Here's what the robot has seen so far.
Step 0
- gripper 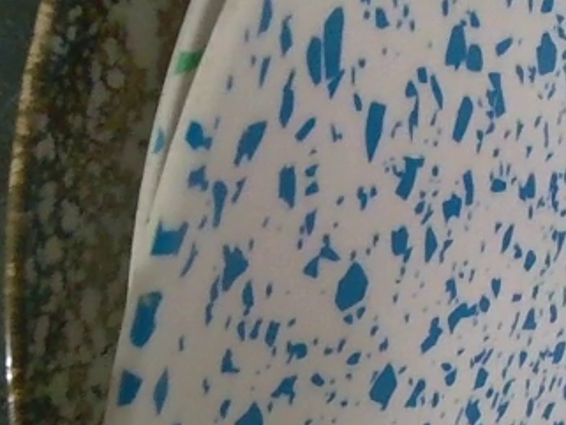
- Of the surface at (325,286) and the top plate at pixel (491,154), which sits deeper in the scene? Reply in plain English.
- The top plate at pixel (491,154), I'd say.
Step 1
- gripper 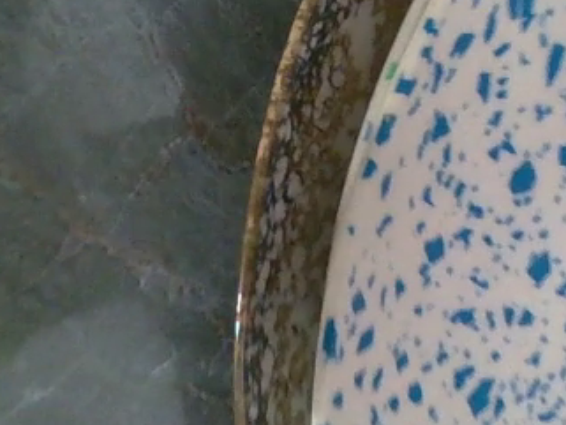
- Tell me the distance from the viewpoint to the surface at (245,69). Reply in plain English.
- 12.0 cm from the camera.
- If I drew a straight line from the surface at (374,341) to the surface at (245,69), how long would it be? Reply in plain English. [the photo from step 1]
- It comes to 5.1 cm.
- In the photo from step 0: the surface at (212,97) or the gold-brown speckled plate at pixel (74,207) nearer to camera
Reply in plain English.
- The surface at (212,97) is nearer the lens.
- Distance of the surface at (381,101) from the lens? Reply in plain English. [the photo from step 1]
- 9.7 cm, roughly.
